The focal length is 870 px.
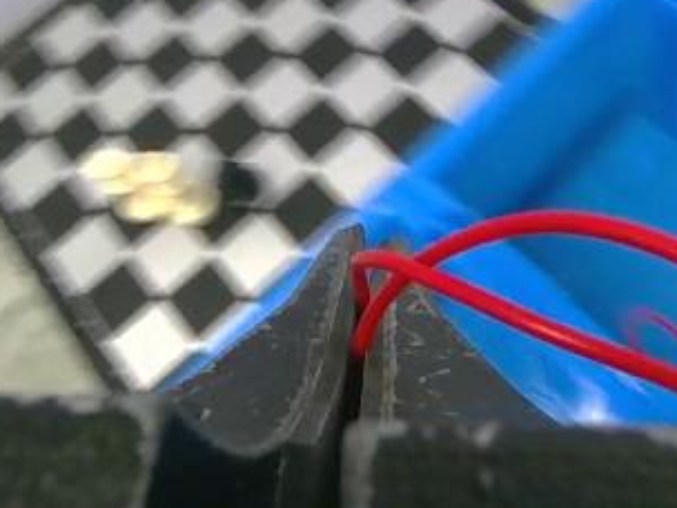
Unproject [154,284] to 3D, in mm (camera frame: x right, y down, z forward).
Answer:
(-99, 15, 488)

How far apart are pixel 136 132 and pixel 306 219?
0.127 metres

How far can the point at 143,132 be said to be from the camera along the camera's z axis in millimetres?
527

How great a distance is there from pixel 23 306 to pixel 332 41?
239mm

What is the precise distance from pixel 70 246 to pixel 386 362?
44.7cm

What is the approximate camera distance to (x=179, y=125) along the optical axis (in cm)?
52.2

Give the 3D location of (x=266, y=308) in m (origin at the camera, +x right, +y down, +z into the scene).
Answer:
(-0.029, 0.021, 0.362)

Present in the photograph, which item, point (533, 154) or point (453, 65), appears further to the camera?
point (453, 65)

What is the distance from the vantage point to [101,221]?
51.2cm

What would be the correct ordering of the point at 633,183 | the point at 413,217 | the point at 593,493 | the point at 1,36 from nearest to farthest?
the point at 593,493 → the point at 413,217 → the point at 633,183 → the point at 1,36

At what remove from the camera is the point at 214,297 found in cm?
47.6

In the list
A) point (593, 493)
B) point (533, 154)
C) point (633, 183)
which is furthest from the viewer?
point (633, 183)

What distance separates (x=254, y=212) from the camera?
1.598ft

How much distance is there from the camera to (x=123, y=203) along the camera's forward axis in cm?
51.2

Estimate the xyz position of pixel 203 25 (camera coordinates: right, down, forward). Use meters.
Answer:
(-0.085, -0.144, 0.546)

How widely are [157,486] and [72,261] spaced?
0.489 meters

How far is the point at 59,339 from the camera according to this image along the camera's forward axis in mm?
516

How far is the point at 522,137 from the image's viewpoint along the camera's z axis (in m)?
0.400

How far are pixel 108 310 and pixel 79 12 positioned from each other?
21.4 centimetres

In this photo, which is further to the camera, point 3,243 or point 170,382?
point 3,243

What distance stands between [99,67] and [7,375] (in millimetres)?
192

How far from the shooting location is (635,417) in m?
0.315

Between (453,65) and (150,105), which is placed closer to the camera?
(453,65)
